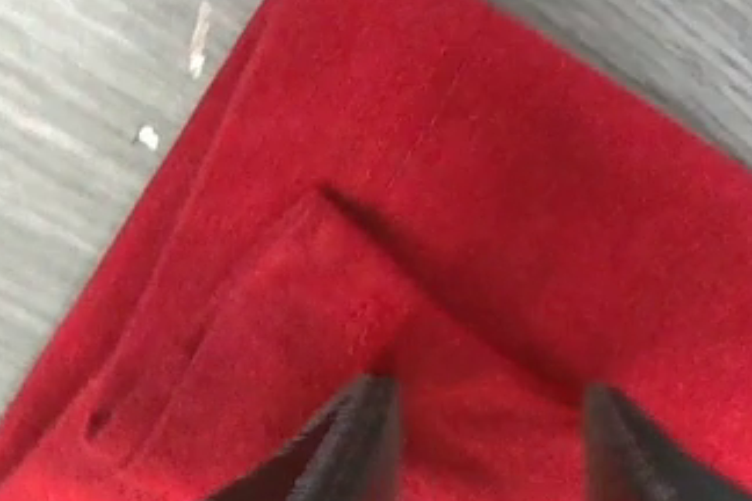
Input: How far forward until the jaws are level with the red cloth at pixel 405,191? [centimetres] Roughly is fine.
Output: 2 centimetres ahead.
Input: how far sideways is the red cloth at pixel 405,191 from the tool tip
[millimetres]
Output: Looks like 12 millimetres left.
